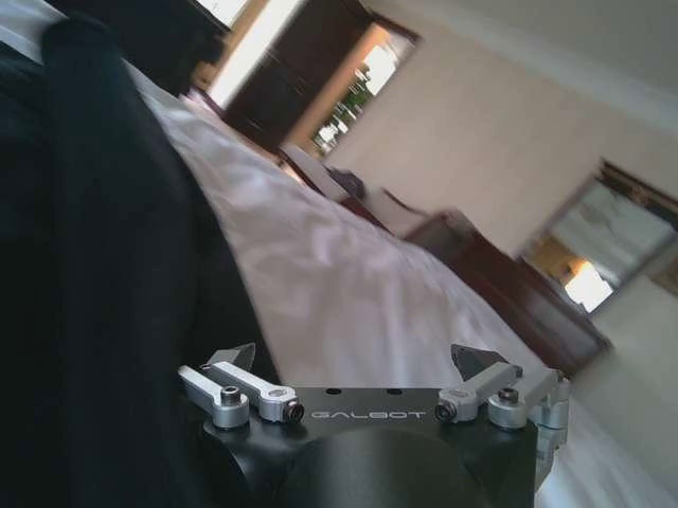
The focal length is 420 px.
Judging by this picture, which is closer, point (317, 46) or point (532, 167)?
point (532, 167)

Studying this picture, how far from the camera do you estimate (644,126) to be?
3009 mm

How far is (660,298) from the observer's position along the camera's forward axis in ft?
8.993

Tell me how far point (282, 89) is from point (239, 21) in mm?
813

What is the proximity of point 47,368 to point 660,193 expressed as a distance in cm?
356.2

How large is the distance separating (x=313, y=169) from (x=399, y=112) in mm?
1191

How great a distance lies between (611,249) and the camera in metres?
2.923

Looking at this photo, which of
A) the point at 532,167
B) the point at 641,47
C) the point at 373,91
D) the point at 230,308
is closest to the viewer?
the point at 230,308

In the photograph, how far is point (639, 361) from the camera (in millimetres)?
2727

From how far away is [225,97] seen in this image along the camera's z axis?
4.635 metres

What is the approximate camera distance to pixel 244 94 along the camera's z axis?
4643 millimetres

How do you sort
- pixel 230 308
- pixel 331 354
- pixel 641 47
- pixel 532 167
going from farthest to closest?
pixel 532 167, pixel 641 47, pixel 331 354, pixel 230 308

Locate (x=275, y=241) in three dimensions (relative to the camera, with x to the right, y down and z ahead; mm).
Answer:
(-67, -17, 476)

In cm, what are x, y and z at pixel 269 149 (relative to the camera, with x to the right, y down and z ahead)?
(-79.8, -132.1, 510.3)

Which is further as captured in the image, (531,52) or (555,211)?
(531,52)

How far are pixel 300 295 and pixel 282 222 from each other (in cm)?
16.4

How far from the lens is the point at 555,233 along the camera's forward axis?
10.310 ft

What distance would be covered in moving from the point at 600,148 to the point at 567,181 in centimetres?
32.8

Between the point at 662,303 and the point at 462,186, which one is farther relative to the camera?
the point at 462,186

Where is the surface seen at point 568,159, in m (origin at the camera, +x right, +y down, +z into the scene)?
(1.844, -0.772, 3.250)

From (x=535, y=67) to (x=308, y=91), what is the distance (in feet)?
8.146

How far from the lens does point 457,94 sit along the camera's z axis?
154.37 inches

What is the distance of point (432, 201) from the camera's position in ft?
12.475
